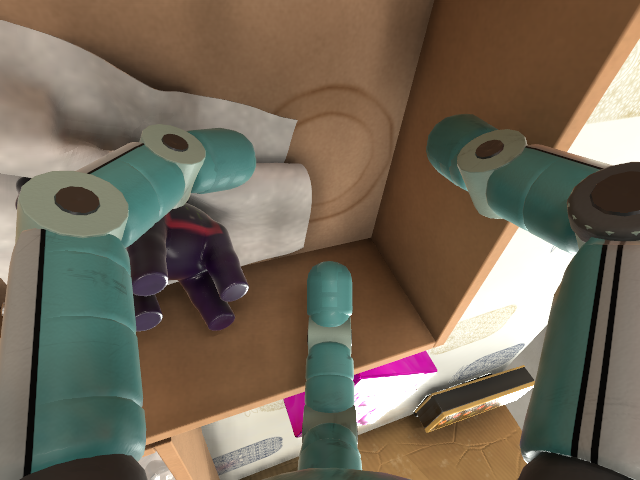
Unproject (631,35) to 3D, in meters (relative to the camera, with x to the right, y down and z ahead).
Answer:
(0.072, -0.047, 0.090)

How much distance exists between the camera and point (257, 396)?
0.540ft

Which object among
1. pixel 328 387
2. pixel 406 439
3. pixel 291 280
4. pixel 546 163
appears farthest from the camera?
pixel 406 439

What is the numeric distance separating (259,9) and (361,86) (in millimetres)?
51

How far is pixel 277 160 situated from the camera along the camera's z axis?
0.17 metres

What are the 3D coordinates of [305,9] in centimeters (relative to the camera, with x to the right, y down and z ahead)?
(-0.5, -7.7, 13.1)

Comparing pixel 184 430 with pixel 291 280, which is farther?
pixel 291 280

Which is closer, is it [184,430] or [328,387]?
[328,387]

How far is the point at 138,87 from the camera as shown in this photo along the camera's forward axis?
4.73 inches

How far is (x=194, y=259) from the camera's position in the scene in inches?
5.92

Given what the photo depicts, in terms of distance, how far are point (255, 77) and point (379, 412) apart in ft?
0.91

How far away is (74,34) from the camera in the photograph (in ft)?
0.37

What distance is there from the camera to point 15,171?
111 mm

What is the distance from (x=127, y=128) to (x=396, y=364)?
0.23 meters

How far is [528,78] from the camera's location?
0.376ft

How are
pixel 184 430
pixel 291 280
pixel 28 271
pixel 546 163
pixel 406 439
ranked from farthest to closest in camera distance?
pixel 406 439
pixel 291 280
pixel 184 430
pixel 546 163
pixel 28 271

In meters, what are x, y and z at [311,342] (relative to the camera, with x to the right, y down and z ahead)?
(-0.003, 0.038, 0.146)

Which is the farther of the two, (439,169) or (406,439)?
(406,439)

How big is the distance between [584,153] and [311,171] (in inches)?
8.10

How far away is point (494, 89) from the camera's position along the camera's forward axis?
0.416 ft

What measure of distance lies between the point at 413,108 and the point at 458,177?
0.253 feet

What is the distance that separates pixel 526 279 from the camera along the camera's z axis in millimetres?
394

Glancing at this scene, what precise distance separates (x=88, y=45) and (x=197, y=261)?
7.8 centimetres
